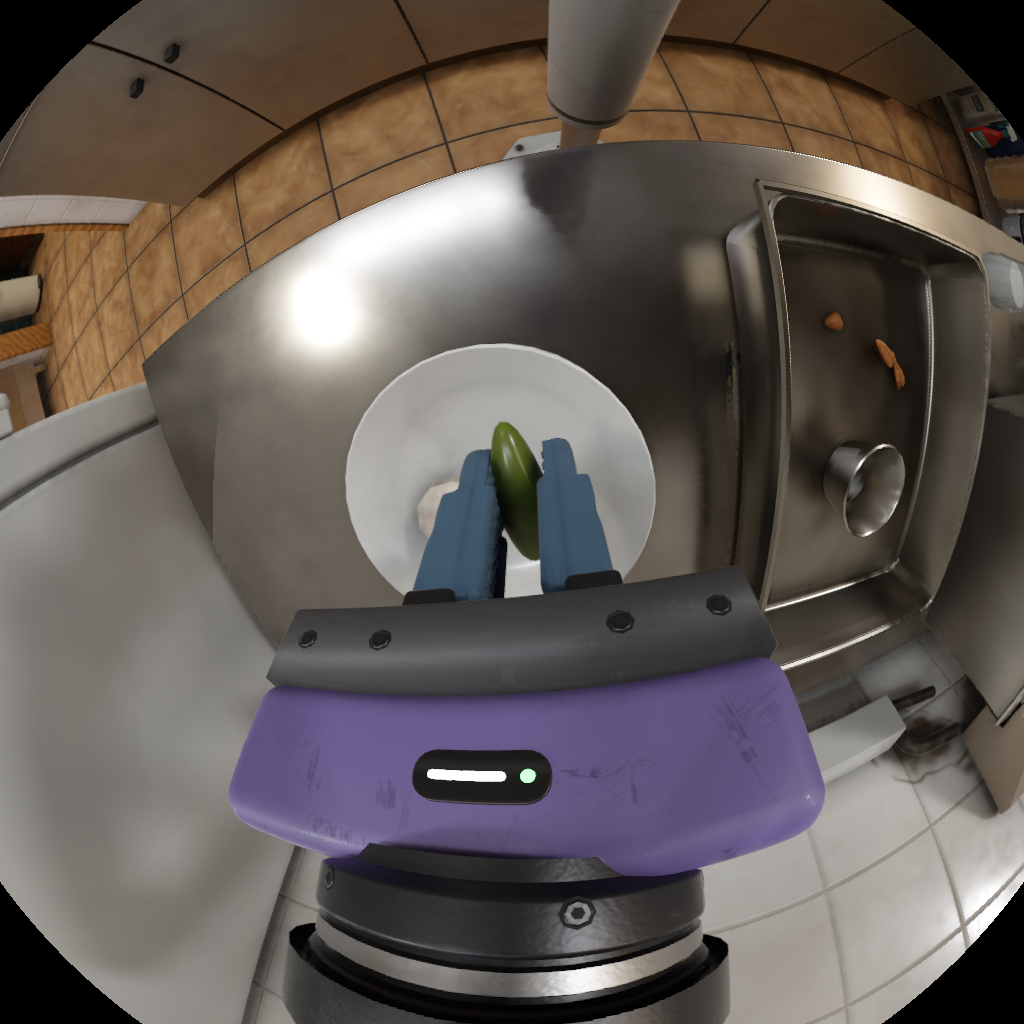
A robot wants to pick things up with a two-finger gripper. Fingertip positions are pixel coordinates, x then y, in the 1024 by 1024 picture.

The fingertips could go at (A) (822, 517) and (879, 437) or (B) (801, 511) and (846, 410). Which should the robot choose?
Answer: A

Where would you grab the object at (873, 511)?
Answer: [[829, 523], [873, 430]]

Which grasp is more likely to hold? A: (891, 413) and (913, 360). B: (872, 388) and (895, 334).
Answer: B

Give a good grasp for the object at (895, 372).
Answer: [[876, 375], [892, 346]]

